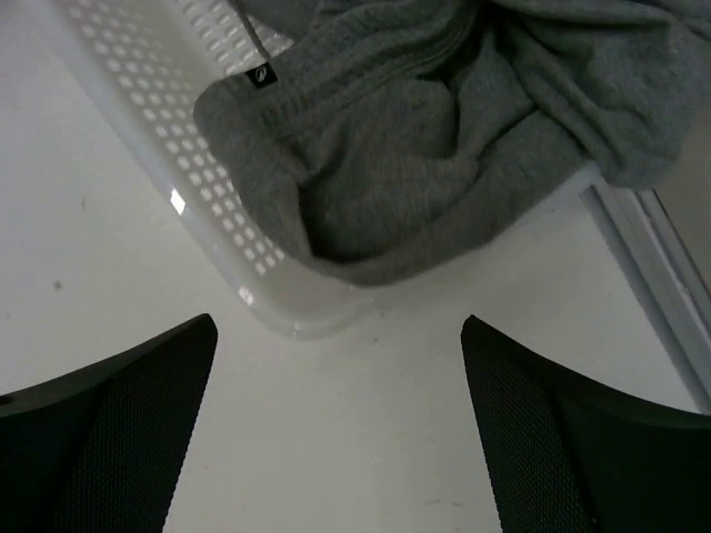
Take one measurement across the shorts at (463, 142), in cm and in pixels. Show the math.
Physical size ≈ 24.2 cm
Edge pixels: (207, 142), (682, 142)
Size in pixels = 682 − 207 = 475 px
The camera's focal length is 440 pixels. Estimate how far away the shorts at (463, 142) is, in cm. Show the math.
Depth = focal length × physical size / size in pixels = 440 × 24.2 / 475 = 22.4 cm
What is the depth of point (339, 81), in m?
0.241
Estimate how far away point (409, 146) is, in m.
0.228
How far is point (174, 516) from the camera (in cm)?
40.6
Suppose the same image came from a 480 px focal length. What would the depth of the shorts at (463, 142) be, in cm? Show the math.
Depth = focal length × physical size / size in pixels = 480 × 24.2 / 475 = 24.5 cm
